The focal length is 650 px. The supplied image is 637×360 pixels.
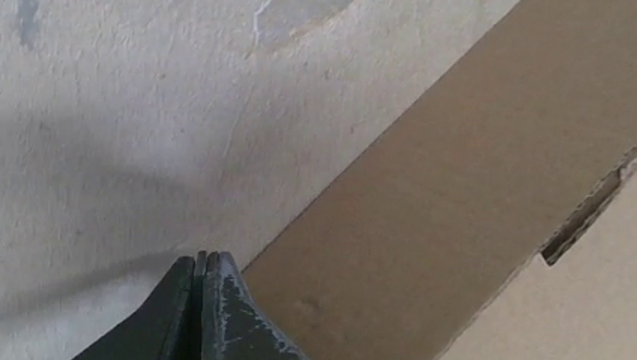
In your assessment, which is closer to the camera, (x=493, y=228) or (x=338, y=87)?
(x=493, y=228)

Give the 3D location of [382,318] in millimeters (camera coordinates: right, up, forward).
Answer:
(13, -29, 139)

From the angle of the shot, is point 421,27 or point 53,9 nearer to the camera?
point 53,9

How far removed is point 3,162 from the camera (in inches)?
5.03

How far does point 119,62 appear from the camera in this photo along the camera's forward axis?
13.5 cm

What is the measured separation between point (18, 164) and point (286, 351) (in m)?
0.07

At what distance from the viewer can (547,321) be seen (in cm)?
14.3

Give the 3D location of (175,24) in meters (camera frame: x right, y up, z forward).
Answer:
(-0.032, 0.035, 0.140)

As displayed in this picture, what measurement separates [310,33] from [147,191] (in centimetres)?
5.6

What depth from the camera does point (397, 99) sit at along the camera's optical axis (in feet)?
0.59

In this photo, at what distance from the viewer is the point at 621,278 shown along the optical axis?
6.01 inches

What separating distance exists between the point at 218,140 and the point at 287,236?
0.108ft

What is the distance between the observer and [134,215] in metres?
0.15

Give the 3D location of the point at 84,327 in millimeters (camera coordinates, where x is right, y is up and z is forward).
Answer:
(-56, -35, 149)

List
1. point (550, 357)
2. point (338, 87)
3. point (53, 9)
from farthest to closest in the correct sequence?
point (338, 87)
point (550, 357)
point (53, 9)

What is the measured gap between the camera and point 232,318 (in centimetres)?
10.7

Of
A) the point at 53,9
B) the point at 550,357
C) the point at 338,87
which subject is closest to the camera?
the point at 53,9

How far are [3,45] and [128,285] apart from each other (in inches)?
2.48

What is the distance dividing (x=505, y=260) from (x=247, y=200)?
0.06m

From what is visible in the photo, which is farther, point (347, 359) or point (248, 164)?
point (248, 164)

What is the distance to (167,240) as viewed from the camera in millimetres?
155

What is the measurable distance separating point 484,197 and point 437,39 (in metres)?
0.06

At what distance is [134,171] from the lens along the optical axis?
14.5cm
